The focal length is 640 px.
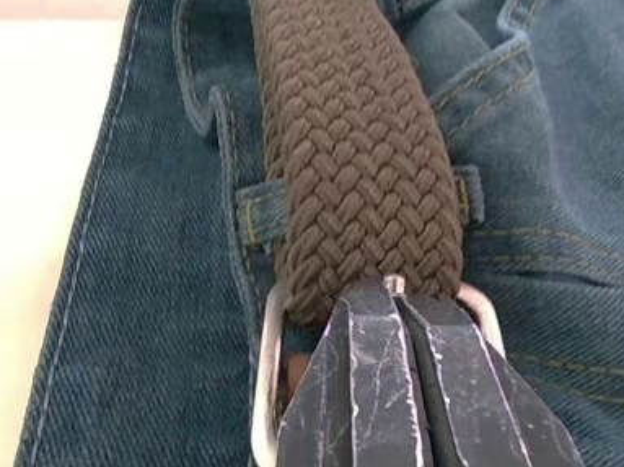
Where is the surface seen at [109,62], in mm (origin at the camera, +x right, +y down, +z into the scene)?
(-54, -46, 176)

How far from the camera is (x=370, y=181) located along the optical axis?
0.103m

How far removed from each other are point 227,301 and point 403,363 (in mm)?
60

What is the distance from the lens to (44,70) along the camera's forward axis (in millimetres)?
172

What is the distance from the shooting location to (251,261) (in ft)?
0.376

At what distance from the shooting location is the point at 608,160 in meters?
0.155

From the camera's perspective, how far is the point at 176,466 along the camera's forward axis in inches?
4.13

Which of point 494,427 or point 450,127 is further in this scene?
point 450,127

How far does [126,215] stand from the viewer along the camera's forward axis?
137 millimetres

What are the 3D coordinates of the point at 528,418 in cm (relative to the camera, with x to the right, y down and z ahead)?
(2.2, 1.9, 6.4)

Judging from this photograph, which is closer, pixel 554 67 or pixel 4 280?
pixel 4 280

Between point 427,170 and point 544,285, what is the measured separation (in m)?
0.036

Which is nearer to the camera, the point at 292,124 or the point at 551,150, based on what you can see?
the point at 292,124

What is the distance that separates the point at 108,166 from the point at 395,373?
0.327ft

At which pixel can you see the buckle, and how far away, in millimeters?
(266, 381), 97 millimeters

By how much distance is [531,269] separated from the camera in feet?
0.407

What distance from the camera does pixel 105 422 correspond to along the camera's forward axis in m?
0.108
